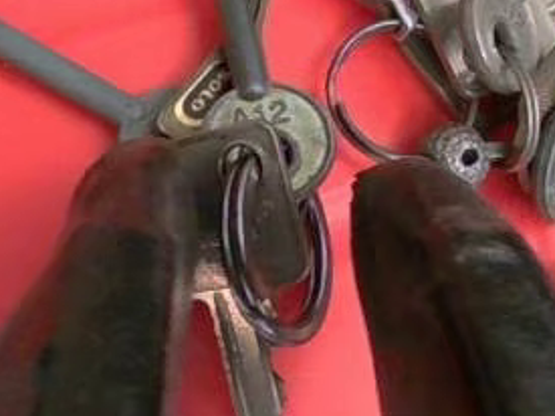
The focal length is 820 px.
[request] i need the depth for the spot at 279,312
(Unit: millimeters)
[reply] 117 mm
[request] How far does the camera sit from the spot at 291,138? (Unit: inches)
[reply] 5.1 in
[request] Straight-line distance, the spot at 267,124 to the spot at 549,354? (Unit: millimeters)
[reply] 74 mm
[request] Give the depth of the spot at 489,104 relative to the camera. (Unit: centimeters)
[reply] 13.0 cm
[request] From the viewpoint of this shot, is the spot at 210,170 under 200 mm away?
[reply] yes
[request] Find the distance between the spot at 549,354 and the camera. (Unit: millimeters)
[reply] 64 mm
